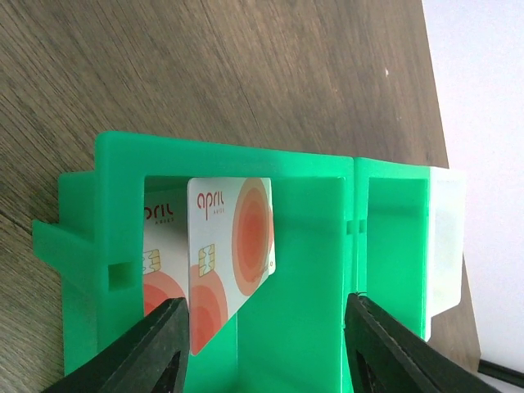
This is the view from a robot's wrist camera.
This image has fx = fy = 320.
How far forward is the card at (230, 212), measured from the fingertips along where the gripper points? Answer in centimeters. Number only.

4.2

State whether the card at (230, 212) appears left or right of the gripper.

left

